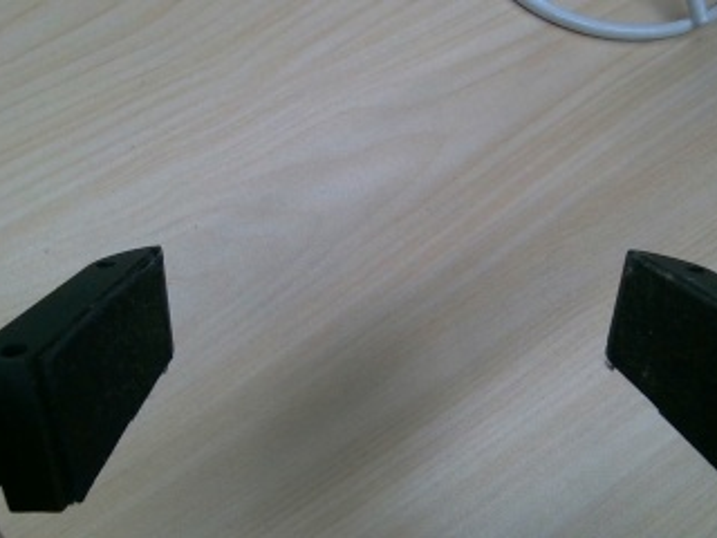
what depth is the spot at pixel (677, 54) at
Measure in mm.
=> Approximately 197 millimetres
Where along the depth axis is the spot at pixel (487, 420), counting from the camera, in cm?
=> Approximately 15.9 centimetres
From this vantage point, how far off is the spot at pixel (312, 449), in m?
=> Approximately 0.155 metres
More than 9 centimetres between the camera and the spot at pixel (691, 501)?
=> Yes
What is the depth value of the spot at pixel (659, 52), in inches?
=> Approximately 7.7 inches
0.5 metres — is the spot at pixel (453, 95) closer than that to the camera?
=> Yes
